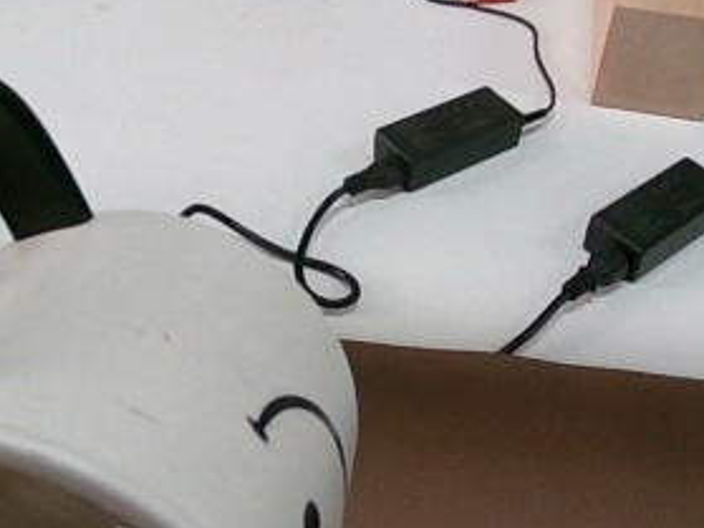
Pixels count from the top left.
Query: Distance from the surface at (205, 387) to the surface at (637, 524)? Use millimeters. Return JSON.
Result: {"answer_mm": 420}
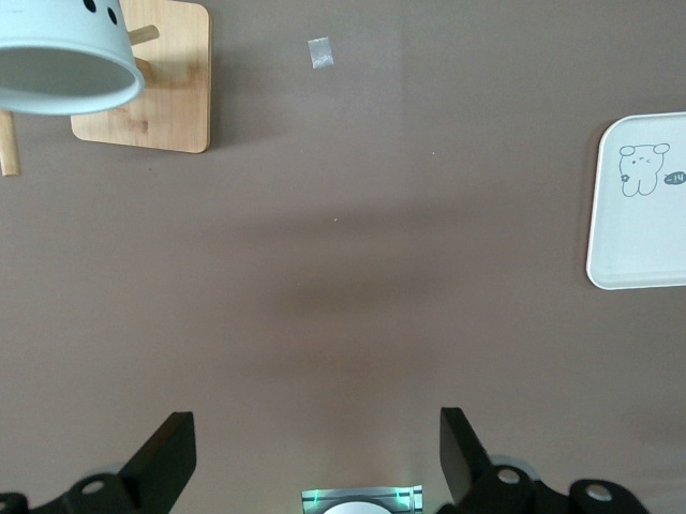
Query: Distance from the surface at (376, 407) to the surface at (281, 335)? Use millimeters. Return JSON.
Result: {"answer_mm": 179}
